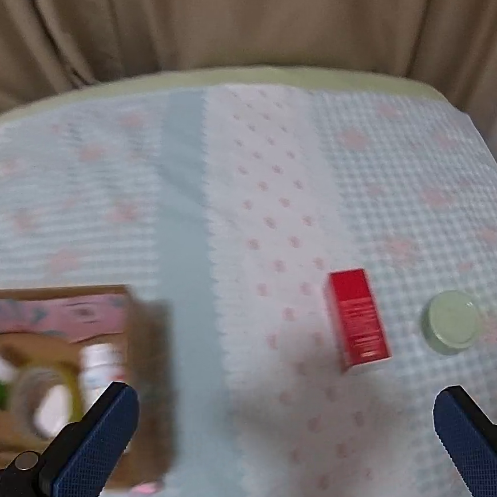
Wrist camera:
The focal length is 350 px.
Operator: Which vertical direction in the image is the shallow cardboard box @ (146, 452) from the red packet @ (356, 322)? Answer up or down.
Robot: Down
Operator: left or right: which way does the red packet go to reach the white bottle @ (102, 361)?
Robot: Left
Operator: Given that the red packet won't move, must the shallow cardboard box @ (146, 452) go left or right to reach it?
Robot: Right
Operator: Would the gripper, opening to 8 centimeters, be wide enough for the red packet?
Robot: Yes
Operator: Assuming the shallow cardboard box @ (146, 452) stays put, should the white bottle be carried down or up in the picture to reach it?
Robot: Down
